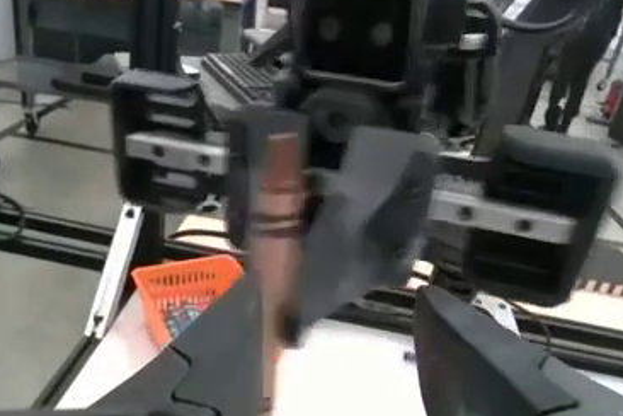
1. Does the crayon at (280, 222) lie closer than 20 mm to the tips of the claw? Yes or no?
No
